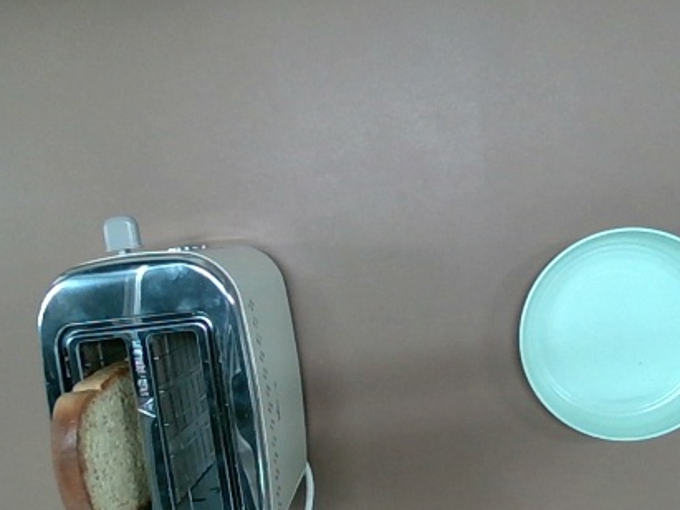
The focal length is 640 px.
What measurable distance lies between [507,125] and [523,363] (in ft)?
0.728

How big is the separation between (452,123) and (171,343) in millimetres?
324

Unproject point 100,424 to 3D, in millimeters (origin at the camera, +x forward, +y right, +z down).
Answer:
(437, -163, 116)

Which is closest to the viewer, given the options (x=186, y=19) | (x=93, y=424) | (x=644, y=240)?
(x=93, y=424)

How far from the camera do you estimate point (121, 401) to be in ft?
1.524

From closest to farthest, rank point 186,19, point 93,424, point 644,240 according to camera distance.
point 93,424 < point 644,240 < point 186,19

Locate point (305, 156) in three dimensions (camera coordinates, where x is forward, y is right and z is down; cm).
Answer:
(61.6, -3.2, -9.3)

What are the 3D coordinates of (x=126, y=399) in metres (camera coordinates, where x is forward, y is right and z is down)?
(0.474, -0.157, 0.107)

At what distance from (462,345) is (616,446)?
18.0 cm

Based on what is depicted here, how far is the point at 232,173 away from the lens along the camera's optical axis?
62.5cm

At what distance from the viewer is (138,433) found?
0.484 meters

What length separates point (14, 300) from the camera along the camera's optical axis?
25.80 inches

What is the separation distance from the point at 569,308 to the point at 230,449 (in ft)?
1.106

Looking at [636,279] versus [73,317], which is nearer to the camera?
[73,317]

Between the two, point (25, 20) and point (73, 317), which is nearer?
point (73, 317)

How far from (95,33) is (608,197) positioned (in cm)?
50.9

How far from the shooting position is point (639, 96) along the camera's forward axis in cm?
58.1

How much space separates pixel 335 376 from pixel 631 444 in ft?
0.968

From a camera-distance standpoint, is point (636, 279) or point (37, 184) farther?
point (37, 184)

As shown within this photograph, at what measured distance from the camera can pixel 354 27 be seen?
60.5 centimetres

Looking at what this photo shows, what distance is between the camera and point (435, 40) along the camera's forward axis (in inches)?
23.53

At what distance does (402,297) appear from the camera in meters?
0.614

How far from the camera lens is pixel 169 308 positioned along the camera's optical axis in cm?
44.7
